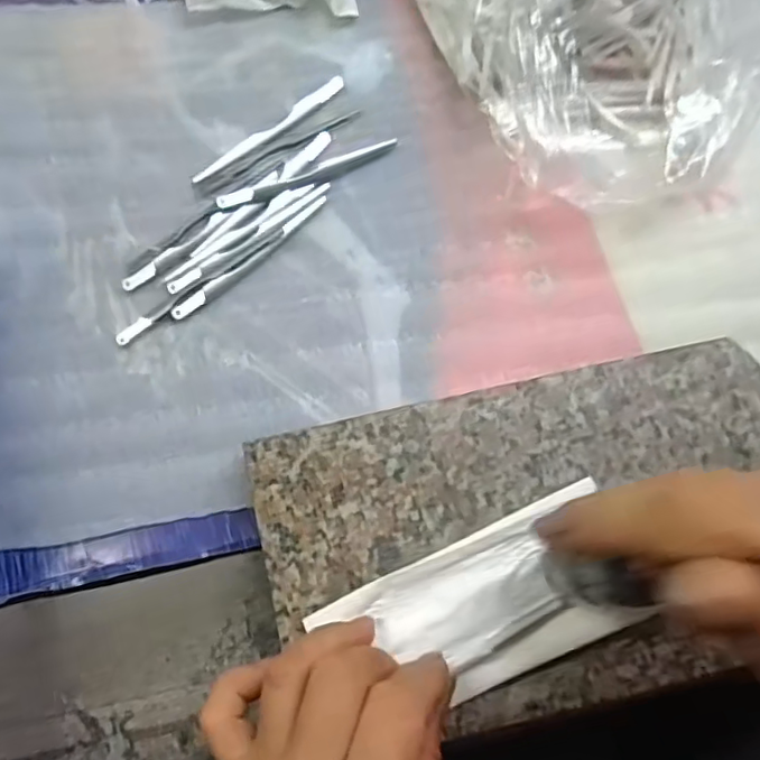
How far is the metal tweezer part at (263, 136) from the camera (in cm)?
36.0
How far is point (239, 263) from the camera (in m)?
0.334
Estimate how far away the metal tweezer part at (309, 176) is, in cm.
34.7
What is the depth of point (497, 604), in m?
0.247
